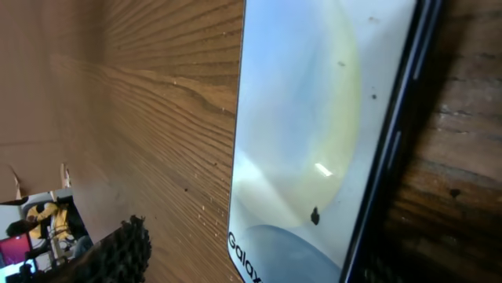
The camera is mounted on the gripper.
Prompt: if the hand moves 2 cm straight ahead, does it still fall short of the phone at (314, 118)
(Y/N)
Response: N

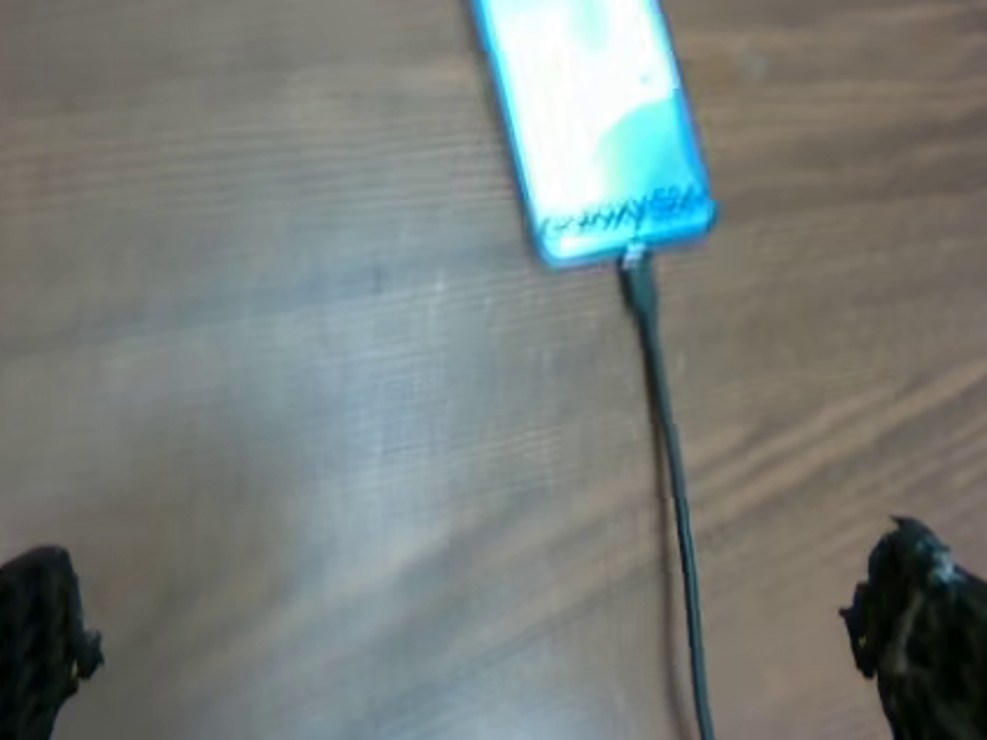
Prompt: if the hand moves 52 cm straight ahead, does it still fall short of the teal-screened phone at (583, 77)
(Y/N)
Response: N

